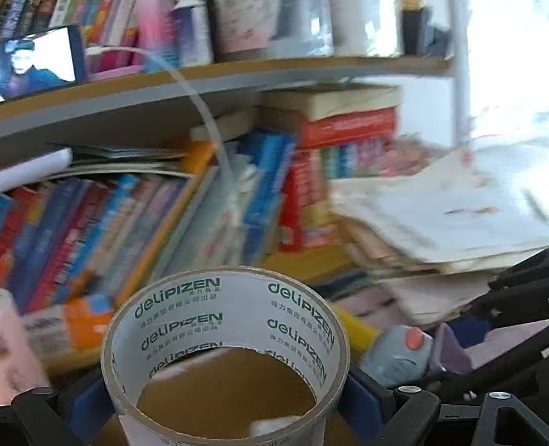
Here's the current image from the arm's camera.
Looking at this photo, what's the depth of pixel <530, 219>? Approximately 54.6 centimeters.
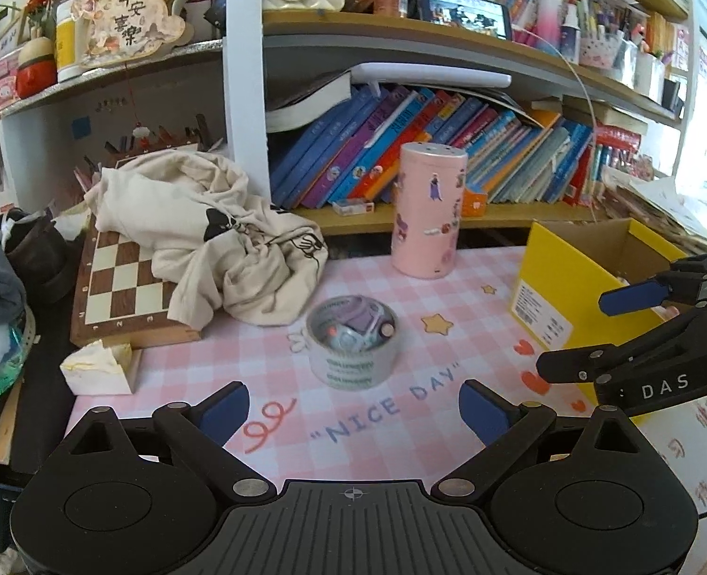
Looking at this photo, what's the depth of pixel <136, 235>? Approximately 28.3 centimeters.
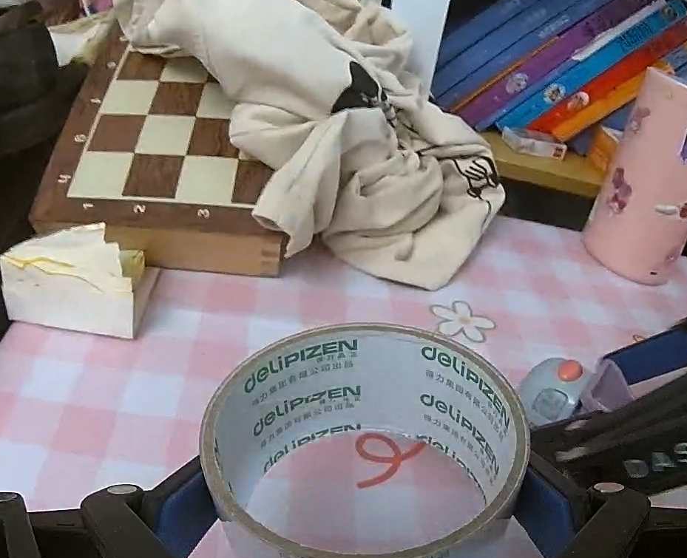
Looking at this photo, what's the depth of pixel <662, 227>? Approximately 37.4 centimeters.
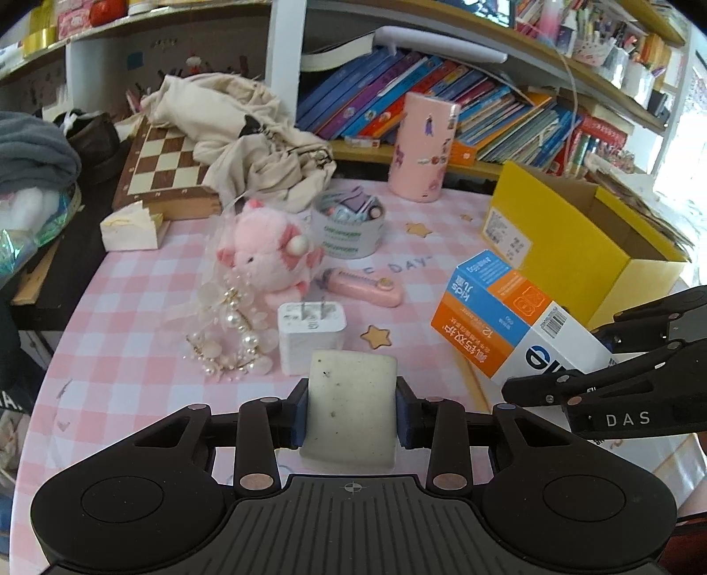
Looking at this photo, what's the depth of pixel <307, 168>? Approximately 45.1 centimeters.
